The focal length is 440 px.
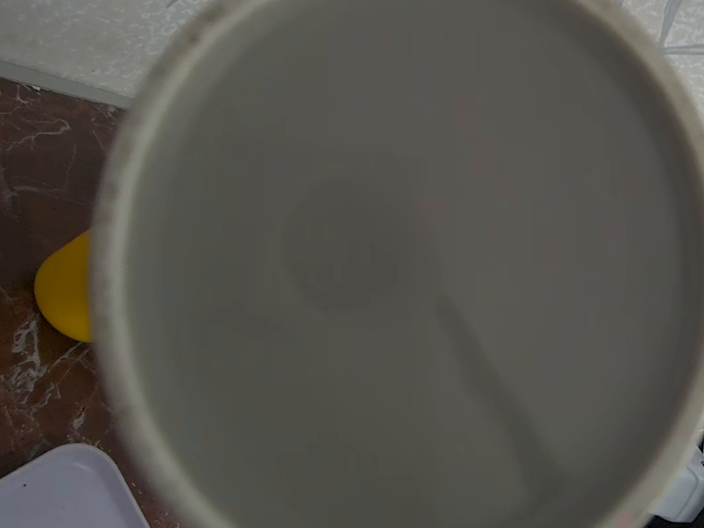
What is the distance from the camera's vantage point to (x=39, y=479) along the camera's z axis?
0.342m

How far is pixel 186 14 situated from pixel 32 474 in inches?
19.03

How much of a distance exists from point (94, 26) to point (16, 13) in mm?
71

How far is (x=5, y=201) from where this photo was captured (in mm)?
420

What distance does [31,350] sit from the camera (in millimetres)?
382

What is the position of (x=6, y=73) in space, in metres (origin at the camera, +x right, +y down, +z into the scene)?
(-0.326, -0.175, 0.488)

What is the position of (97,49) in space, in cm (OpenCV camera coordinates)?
(-28.9, -23.7, 56.8)

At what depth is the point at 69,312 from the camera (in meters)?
0.386

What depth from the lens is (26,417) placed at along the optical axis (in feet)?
1.170

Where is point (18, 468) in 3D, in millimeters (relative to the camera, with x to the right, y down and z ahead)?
(-200, 116, 325)

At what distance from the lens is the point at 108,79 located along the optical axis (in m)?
0.627

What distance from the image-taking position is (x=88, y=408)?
1.301ft

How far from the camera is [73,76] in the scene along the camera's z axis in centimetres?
59.0

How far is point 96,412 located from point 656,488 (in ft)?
1.410

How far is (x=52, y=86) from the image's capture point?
0.531 m
